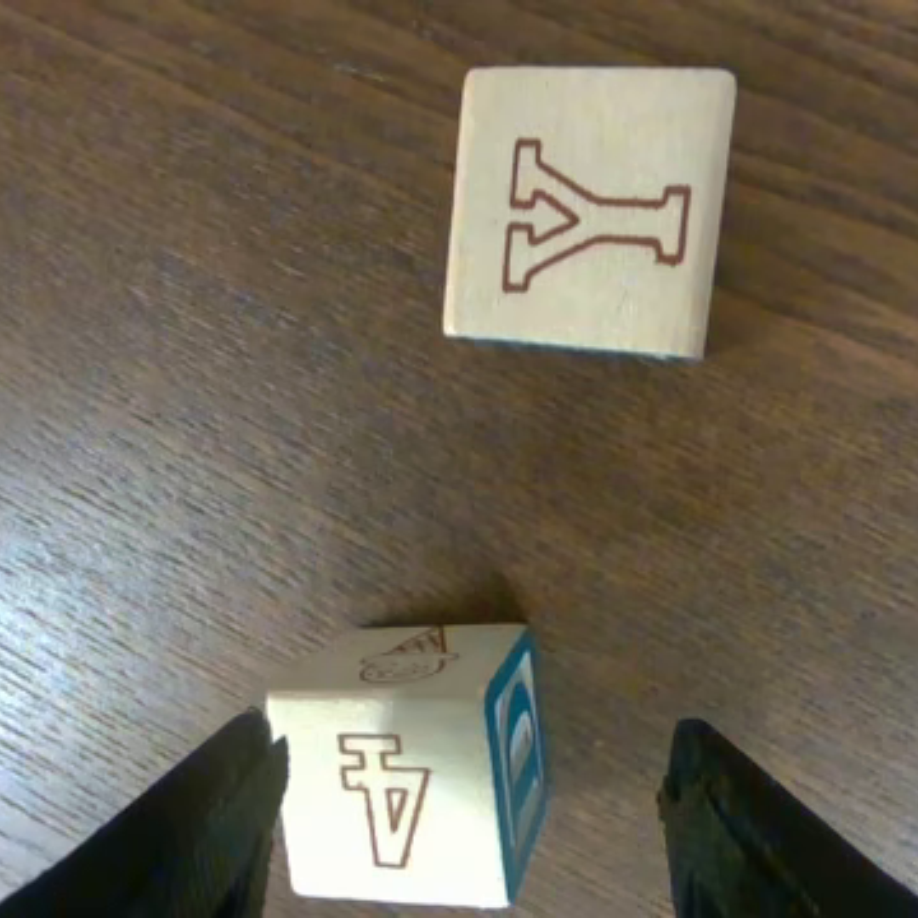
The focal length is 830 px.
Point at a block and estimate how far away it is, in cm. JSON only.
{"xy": [590, 141], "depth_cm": 9.1}
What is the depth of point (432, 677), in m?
0.110
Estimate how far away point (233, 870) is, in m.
0.080
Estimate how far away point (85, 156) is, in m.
0.143
